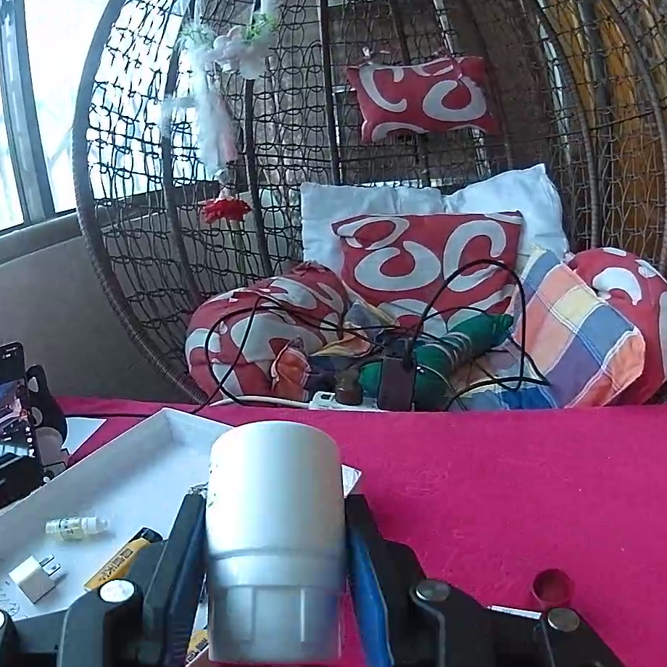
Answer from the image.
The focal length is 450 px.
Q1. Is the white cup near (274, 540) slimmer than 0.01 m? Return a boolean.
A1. False

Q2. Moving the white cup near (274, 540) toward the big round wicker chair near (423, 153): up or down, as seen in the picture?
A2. up

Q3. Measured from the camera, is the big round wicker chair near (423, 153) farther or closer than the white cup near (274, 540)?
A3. farther

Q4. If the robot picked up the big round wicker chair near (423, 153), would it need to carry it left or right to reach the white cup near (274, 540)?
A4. left

